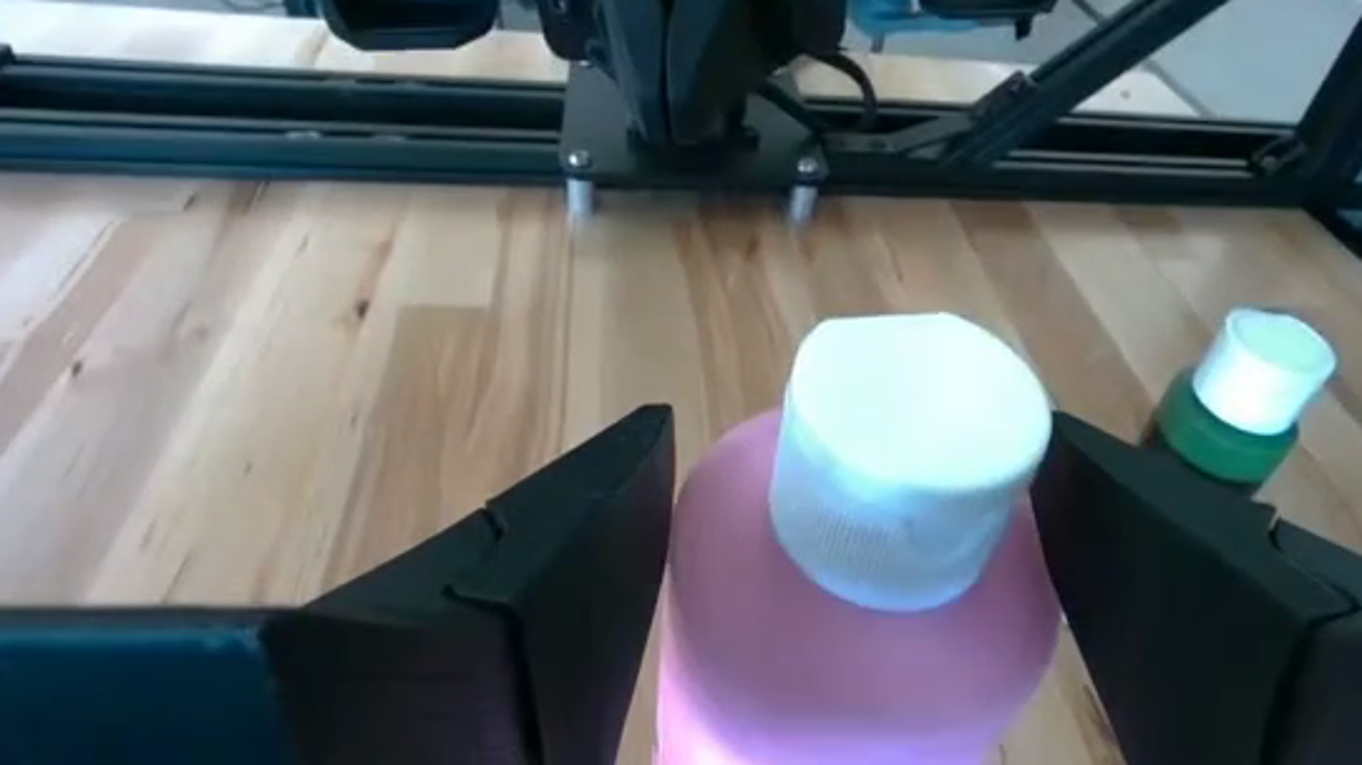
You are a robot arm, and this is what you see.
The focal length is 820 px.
toward the tiny bottle located at x=1234, y=401, the camera-relative depth direction for the pink bottle located at x=864, y=602: farther
If the robot picked up the tiny bottle located at x=1234, y=401, it would carry it to the pink bottle located at x=864, y=602 by moving it to the left in the frame.
Judged by distance to the camera, the white cap located at x=915, y=434 versus the tiny bottle located at x=1234, y=401 is closer.
The horizontal direction the white cap located at x=915, y=434 must move in the image to reach the tiny bottle located at x=1234, y=401 is right.
For the white cap located at x=915, y=434 versus the pink bottle located at x=864, y=602 in the camera frame, the vertical direction is up.
